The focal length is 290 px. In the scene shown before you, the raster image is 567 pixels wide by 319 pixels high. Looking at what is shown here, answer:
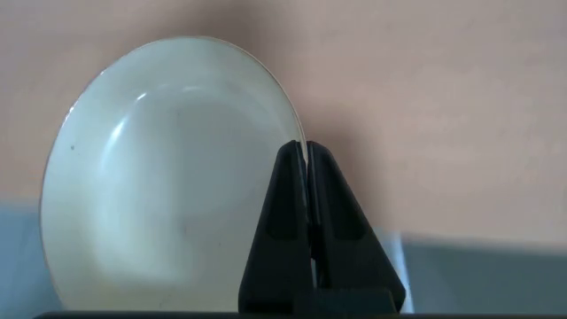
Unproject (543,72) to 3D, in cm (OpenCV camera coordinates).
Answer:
(14.1, -4.6, 15.6)

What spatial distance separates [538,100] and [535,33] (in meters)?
0.04

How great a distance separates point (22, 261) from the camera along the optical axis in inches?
23.36

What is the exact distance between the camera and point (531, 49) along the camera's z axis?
159mm

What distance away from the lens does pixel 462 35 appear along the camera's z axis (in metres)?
0.17

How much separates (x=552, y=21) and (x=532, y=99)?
0.154ft

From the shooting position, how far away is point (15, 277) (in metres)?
0.58

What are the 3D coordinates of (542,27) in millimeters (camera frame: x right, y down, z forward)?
(145, -73, 161)

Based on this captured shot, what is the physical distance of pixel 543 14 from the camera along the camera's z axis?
6.39 inches

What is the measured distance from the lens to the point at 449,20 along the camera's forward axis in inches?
6.68

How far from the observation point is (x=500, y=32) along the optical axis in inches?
6.44

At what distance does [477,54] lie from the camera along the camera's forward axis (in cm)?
16.3

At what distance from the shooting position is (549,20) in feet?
0.53

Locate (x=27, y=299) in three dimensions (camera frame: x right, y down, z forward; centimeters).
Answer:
(-53.9, 30.1, 61.1)
